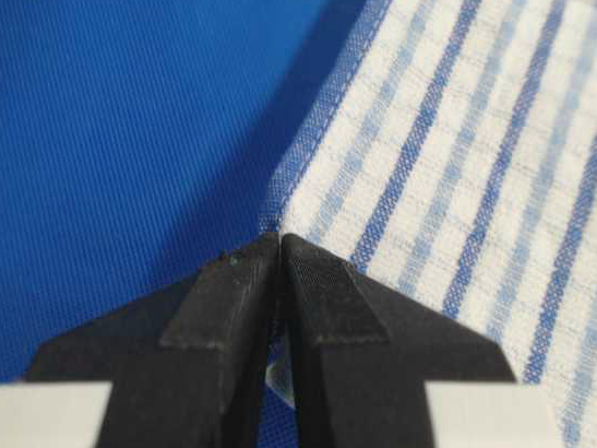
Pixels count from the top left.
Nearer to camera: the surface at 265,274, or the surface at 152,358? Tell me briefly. The surface at 152,358, I think.
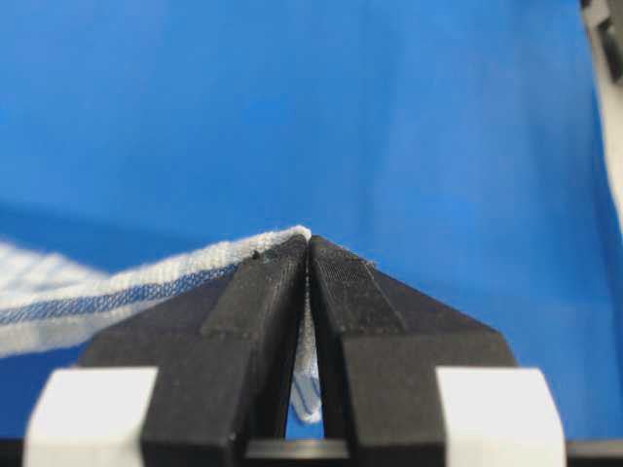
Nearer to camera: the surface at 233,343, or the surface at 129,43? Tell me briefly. The surface at 233,343, I think.
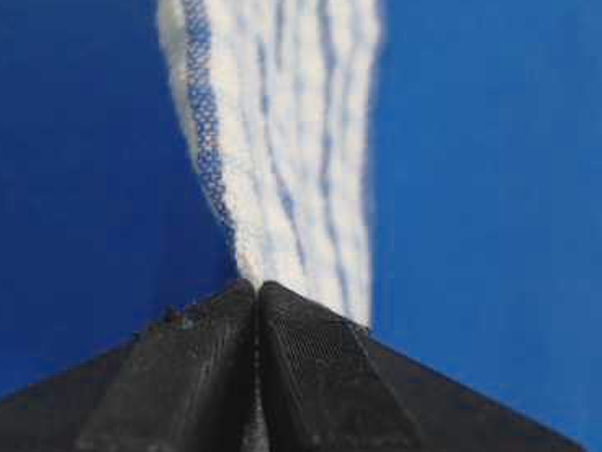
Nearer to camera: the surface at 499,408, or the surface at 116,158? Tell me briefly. The surface at 499,408, I think.
